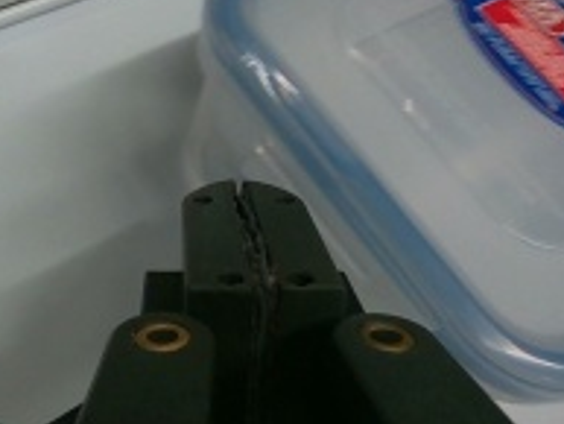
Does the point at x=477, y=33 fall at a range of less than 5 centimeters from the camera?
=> No.
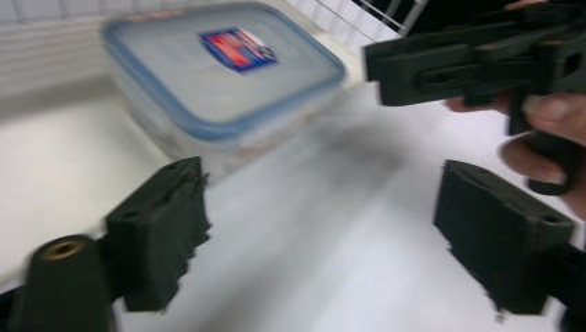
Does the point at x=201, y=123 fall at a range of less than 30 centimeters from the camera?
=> Yes.
